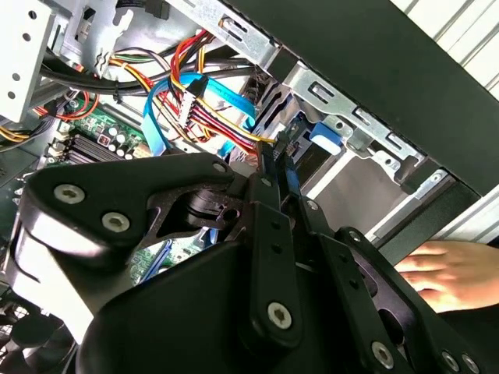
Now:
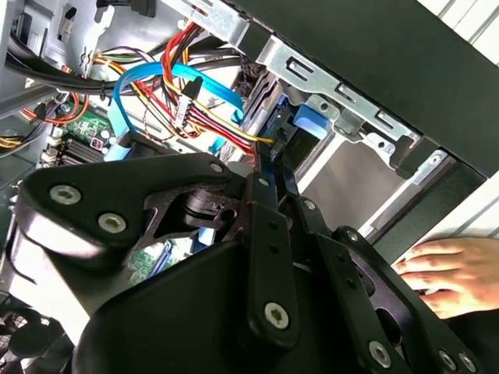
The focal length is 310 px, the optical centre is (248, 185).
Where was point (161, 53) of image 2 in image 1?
[171, 55]
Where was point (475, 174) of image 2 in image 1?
[472, 192]
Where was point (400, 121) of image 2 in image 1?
[407, 143]
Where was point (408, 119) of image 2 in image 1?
[415, 142]
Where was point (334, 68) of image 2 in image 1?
[353, 94]
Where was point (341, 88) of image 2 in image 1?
[357, 111]
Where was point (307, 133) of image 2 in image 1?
[321, 148]
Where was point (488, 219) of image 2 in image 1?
[472, 225]
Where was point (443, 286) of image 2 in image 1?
[427, 285]
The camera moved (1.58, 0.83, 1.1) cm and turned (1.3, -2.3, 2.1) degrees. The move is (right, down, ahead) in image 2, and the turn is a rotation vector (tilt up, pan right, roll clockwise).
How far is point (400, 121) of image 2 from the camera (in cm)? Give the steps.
Match in image 1: (407, 143)
Lens distortion: small
Corrected for the turn = (407, 143) rotated by (-1.3, 2.3, -2.1) degrees = (421, 143)
Shift in y = 143 − 121 = 22 px
Pixels from centre = 143 − 185 = -42 px
Depth = (focal length × move down − pixels from centre × move ahead) ÷ shift = (310 × 0.83 − (-42) × 1.1) ÷ 22 = (257.3 − (-46.2)) ÷ 22 = 303.5 ÷ 22 = 13.8 cm
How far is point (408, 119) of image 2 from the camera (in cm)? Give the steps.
Match in image 1: (415, 142)
Lens distortion: small
Corrected for the turn = (415, 142) rotated by (-1.3, 2.3, -2.1) degrees = (429, 142)
Shift in y = 142 − 119 = 23 px
Pixels from centre = 142 − 185 = -43 px
Depth = (focal length × move down − pixels from centre × move ahead) ÷ shift = (310 × 0.83 − (-43) × 1.1) ÷ 23 = (257.3 − (-47.3)) ÷ 23 = 304.6 ÷ 23 = 13.2 cm
